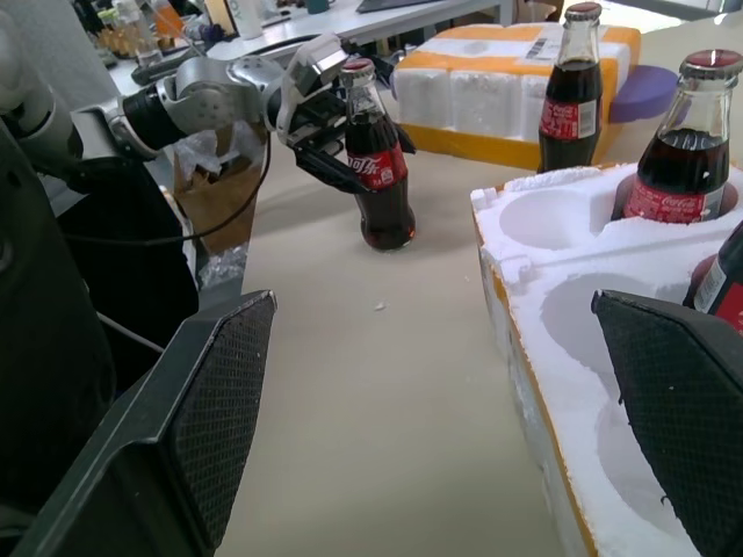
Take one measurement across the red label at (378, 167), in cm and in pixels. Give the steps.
Real size ≈ 4.5 cm
Edge pixels: (356, 172), (404, 163)
Size in the image = √((404 − 356)² + (172 − 163)²) = 49 px
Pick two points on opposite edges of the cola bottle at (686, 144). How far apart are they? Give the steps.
Real size ≈ 9.3 cm
Edge pixels: (668, 221), (709, 50)
Size in the image = √((709 − 668)² + (221 − 50)²) = 176 px
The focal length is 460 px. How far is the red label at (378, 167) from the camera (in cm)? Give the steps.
Depth = focal length × real size ÷ size in the image = 460 × 4.5 ÷ 49 = 42.2 cm
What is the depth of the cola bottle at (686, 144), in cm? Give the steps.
Depth = focal length × real size ÷ size in the image = 460 × 9.3 ÷ 176 = 24.3 cm
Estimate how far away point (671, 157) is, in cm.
26.3
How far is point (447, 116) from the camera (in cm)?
55.1
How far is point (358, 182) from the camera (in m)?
0.416
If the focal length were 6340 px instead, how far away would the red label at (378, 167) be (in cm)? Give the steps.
Depth = focal length × real size ÷ size in the image = 6340 × 4.5 ÷ 49 = 582.2 cm
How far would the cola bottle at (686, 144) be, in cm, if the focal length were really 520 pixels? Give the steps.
Depth = focal length × real size ÷ size in the image = 520 × 9.3 ÷ 176 = 27.5 cm
